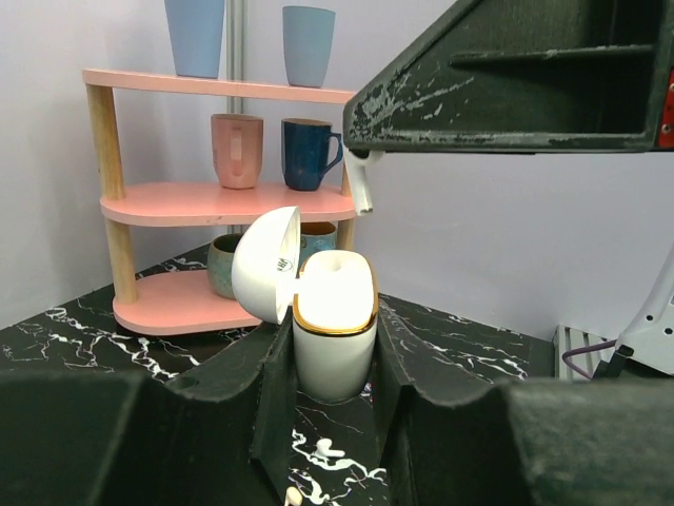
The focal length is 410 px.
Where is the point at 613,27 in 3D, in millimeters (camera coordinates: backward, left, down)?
(-109, -74, -61)

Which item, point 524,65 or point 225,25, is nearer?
point 524,65

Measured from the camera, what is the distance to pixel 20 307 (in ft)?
1.999

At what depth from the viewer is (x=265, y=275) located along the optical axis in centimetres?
11.6

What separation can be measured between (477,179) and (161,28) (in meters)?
0.610

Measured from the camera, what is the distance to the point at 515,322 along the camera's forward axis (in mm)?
788

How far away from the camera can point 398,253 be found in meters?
0.837

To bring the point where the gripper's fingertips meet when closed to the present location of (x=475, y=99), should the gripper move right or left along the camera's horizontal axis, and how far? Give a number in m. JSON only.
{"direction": "right", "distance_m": 0.040}

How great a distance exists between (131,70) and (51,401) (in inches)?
30.67

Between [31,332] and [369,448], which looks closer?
[369,448]

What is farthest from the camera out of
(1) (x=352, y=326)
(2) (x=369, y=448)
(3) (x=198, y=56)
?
(3) (x=198, y=56)

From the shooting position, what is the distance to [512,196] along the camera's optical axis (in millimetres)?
718

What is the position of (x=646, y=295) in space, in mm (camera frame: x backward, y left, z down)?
(-685, -519, 65)

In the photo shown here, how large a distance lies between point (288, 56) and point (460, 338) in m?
0.524

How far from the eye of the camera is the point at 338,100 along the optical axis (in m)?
0.575

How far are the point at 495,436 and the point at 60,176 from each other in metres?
0.729

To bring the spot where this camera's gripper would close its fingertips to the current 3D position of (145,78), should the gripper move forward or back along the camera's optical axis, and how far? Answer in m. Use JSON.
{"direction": "forward", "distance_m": 0.322}

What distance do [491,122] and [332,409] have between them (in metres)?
0.458

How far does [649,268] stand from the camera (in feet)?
2.203

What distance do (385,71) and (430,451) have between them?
0.314 feet

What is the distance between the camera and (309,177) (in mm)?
690

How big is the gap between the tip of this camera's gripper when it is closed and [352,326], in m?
0.048

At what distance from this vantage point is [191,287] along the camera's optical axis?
69.7cm

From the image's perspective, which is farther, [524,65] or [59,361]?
[59,361]

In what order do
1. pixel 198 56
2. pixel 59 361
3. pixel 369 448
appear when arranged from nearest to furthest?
pixel 369 448 < pixel 59 361 < pixel 198 56

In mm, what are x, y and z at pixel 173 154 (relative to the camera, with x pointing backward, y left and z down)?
(-789, 319, -198)

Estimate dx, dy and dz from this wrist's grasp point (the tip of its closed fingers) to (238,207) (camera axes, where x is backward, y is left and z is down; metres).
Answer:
(-0.443, 0.142, -0.091)
